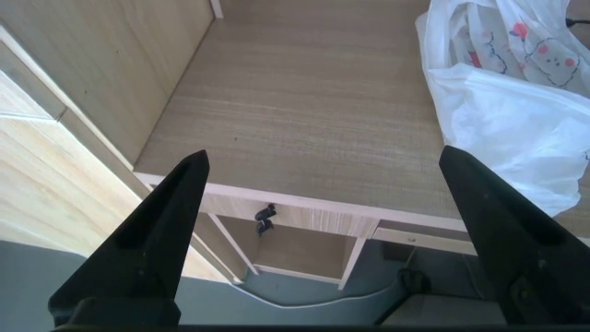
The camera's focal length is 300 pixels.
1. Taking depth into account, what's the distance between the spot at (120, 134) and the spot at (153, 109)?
My estimate is 69 mm.
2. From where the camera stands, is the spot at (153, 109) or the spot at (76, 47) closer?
Looks like the spot at (76, 47).
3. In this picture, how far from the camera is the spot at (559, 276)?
Its depth is about 71 mm.
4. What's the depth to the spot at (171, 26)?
That's 430 mm.
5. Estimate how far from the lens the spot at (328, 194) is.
About 358 mm from the camera.
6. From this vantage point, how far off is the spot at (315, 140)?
It's about 400 mm away.
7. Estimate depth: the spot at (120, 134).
The camera is 359 mm from the spot at (120, 134).
